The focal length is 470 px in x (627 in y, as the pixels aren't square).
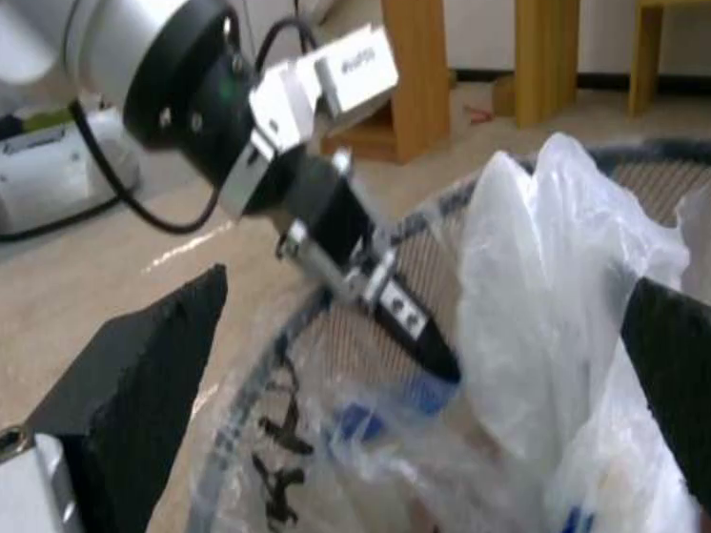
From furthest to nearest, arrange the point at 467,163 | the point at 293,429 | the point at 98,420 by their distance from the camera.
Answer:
the point at 467,163, the point at 293,429, the point at 98,420

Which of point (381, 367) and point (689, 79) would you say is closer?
point (381, 367)

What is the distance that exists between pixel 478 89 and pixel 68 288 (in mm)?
1817

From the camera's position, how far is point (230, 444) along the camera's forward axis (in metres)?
0.19

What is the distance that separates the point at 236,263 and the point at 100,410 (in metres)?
1.19

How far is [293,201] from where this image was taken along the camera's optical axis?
0.23m

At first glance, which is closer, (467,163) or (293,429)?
(293,429)

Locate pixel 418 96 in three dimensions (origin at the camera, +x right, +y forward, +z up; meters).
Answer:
(0.224, 1.630, 0.445)

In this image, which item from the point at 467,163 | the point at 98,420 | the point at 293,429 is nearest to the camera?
the point at 98,420

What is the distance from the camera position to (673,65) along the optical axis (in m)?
1.64

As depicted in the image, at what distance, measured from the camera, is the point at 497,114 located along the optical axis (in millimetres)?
1857

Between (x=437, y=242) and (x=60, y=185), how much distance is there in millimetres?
1790

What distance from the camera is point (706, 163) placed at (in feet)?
0.64

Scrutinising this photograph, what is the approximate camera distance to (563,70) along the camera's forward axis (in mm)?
1747

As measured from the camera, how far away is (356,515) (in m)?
0.23

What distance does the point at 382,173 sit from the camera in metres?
1.58

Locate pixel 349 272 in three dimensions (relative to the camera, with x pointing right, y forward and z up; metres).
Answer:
(-0.003, 0.234, -0.002)

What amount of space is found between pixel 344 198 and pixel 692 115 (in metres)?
1.67

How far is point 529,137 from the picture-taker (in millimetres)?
1594

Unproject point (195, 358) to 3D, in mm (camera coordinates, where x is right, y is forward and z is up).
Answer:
(-36, 106, -16)

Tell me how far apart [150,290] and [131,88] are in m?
1.08

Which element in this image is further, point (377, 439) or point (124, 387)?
point (377, 439)

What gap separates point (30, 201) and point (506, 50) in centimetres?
200.3
